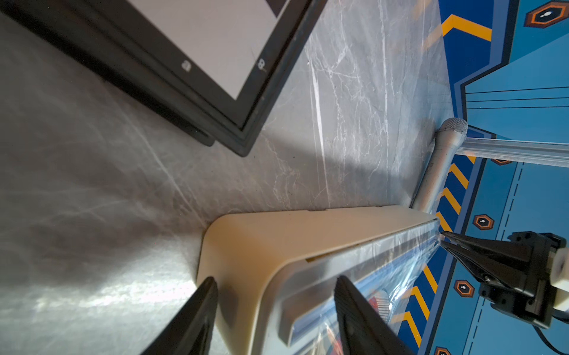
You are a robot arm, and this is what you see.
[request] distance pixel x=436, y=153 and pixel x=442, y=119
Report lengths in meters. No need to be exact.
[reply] Looks like 0.10 meters.
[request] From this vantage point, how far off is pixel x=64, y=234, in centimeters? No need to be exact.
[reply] The depth is 8 centimeters.
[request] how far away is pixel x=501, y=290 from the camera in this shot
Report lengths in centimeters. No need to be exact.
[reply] Pixel x=501, y=290 sits about 26 centimeters away.
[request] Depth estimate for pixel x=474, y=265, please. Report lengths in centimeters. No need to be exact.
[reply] Around 28 centimeters.
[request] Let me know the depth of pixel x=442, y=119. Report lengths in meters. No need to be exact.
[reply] 0.45 meters or so.
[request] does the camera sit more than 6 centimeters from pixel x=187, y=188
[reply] Yes
